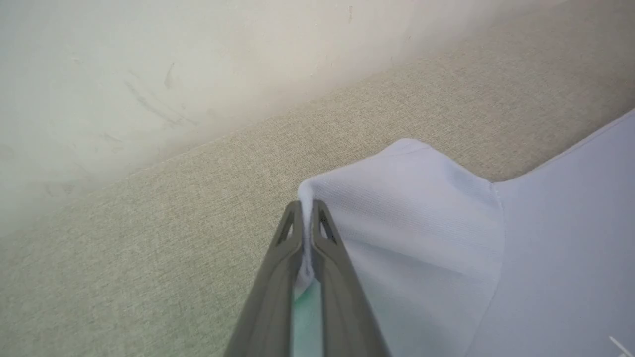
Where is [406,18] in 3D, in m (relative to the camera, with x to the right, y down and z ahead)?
(0.123, -0.207, 0.325)

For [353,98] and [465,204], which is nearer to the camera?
[465,204]

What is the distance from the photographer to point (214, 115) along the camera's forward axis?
31.6cm

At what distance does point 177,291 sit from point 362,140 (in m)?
0.170

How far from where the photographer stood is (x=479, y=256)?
0.145 meters

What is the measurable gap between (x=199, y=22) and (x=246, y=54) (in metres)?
0.056

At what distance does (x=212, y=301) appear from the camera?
0.478ft

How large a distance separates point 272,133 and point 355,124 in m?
0.075

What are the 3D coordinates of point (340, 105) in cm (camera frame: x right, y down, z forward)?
(2.3, -6.3, 23.2)

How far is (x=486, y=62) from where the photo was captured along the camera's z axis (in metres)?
0.242

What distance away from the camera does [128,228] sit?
182 millimetres

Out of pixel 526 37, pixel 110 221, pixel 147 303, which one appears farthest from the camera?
pixel 526 37

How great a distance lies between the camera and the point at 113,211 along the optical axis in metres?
0.192

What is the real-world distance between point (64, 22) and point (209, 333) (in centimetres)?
26.2

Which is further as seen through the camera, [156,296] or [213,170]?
[213,170]

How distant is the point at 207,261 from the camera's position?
160 mm

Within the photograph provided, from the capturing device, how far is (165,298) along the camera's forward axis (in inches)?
5.92

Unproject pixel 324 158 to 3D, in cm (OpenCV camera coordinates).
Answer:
(0.7, -1.0, 19.6)

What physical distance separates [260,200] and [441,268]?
126 mm

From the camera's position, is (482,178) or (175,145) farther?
(175,145)

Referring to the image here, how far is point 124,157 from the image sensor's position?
1.008 ft

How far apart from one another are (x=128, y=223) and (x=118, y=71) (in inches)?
6.03

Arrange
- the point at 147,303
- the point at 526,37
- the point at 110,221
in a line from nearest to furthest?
1. the point at 147,303
2. the point at 110,221
3. the point at 526,37
